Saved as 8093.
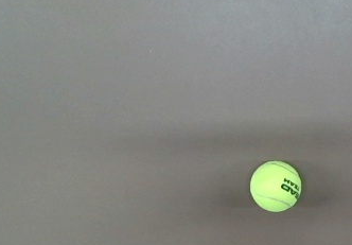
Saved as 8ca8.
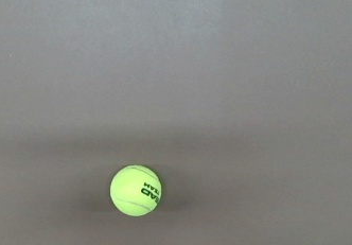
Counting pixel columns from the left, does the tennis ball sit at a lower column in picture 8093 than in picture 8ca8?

No

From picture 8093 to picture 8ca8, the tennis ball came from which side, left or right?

Right

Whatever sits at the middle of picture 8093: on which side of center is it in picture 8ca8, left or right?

Left

